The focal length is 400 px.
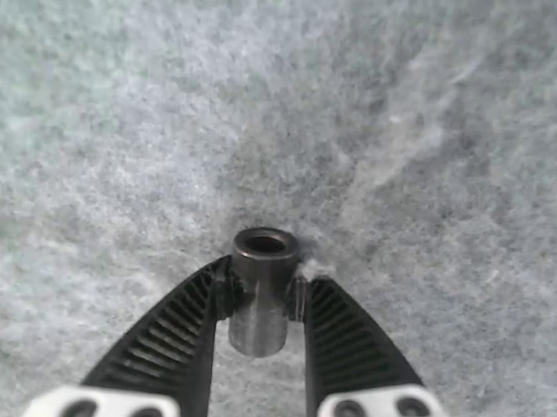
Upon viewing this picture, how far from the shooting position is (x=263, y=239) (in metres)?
0.11

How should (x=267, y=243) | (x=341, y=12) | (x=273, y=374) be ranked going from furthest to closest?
(x=273, y=374) > (x=267, y=243) > (x=341, y=12)

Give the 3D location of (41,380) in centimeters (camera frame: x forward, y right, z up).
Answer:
(14.6, -8.5, -6.2)

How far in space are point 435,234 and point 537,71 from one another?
0.05 m

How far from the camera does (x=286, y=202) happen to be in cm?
11.3

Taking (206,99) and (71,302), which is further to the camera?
(71,302)

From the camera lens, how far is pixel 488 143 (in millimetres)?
104

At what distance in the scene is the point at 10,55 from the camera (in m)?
0.10

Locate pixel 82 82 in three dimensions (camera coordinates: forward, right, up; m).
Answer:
(0.104, -0.050, 0.032)

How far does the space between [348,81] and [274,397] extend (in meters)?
0.11

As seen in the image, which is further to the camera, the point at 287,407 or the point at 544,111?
the point at 287,407

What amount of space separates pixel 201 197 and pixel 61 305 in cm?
6.2

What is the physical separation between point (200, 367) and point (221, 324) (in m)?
0.04

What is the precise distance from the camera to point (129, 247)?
0.400ft

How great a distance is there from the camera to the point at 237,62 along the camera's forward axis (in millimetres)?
100

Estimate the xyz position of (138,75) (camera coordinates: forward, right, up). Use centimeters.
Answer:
(10.2, -3.5, 3.4)

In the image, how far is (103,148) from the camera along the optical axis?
11.0 cm

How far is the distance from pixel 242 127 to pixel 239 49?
19 millimetres

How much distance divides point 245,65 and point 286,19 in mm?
14

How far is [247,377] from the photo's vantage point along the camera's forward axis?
14.2 centimetres

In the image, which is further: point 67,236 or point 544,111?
point 67,236

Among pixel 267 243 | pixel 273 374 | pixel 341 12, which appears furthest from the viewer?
pixel 273 374

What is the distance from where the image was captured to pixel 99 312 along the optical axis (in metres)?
0.13
